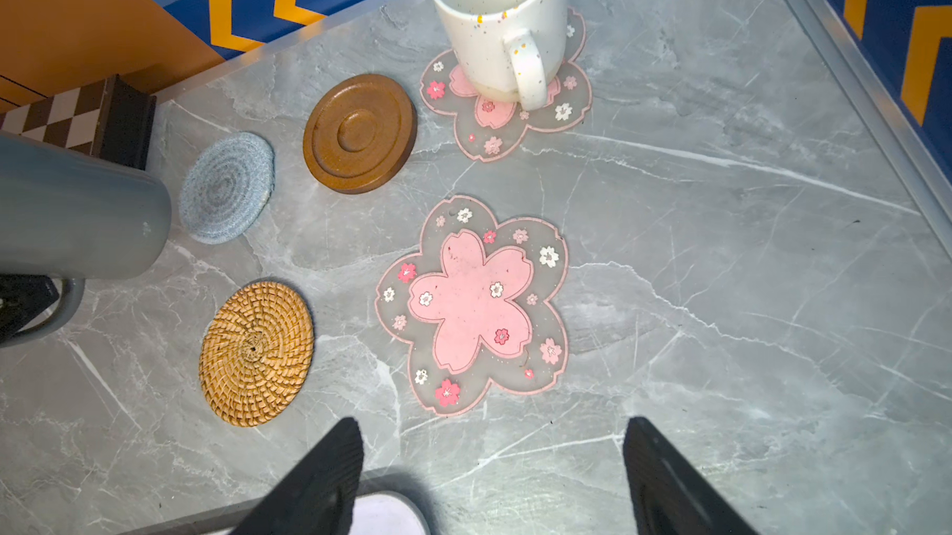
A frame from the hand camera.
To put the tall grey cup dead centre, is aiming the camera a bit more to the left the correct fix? Yes
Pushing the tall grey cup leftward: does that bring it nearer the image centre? No
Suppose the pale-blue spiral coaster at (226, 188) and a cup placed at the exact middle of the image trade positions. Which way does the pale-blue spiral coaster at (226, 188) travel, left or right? Right
